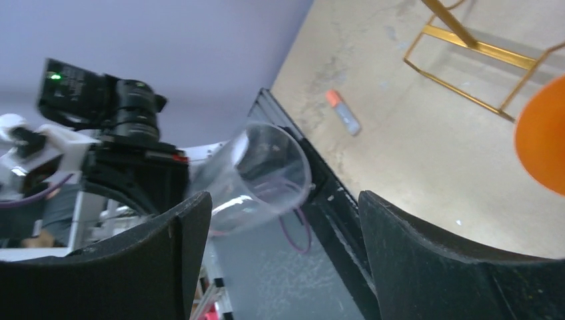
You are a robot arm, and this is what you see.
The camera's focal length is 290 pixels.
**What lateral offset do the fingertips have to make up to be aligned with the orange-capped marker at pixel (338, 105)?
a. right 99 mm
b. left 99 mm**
a

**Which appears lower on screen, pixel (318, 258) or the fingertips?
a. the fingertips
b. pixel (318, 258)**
b

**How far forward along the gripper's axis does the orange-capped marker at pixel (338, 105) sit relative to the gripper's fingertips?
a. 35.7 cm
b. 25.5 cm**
a

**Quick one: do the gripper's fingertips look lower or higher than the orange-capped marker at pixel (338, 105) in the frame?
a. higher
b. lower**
b

